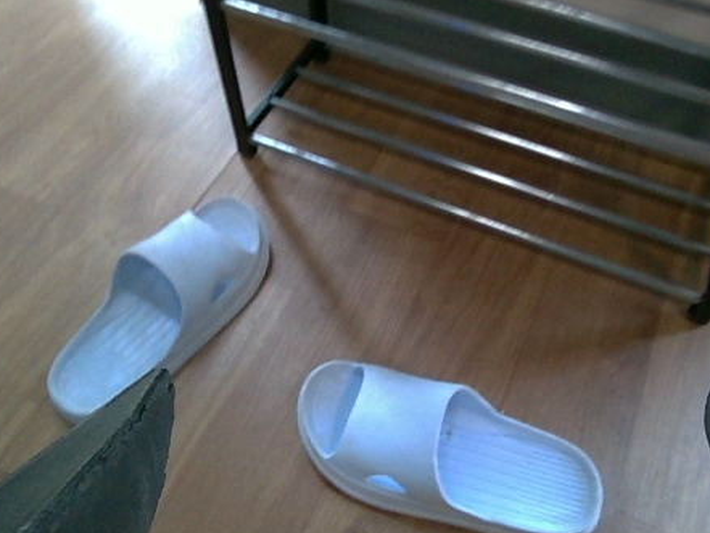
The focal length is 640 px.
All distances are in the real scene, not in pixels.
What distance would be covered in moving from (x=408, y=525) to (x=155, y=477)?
1.424 ft

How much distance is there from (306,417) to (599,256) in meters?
0.32

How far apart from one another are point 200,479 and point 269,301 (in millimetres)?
165

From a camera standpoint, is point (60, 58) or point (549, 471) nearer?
point (549, 471)

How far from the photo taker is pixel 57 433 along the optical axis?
533 millimetres

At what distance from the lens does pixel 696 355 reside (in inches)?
21.90

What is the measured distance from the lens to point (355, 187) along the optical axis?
0.67m

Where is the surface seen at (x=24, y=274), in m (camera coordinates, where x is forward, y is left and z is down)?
(0.618, 0.311, 0.007)

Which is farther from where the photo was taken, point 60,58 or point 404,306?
point 60,58

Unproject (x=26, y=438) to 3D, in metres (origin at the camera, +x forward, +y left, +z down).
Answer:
(0.530, 0.264, 0.139)

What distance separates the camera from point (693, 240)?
2.032 feet

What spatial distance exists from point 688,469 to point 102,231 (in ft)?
1.87

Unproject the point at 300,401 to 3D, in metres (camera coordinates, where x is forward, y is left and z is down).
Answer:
(0.527, 0.044, 0.110)

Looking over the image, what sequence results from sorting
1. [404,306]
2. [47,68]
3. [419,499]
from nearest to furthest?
[419,499] < [404,306] < [47,68]

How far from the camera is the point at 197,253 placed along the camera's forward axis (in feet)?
1.84

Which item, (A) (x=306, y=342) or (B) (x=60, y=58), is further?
(B) (x=60, y=58)

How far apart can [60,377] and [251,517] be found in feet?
0.65

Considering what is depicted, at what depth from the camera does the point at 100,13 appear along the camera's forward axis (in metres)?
0.85

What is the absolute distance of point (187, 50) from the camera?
80.0 centimetres

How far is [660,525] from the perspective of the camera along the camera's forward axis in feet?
1.59

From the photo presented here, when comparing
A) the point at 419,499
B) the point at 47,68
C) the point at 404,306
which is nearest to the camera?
the point at 419,499

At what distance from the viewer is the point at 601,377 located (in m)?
0.55

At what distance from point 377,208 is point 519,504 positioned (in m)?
0.31
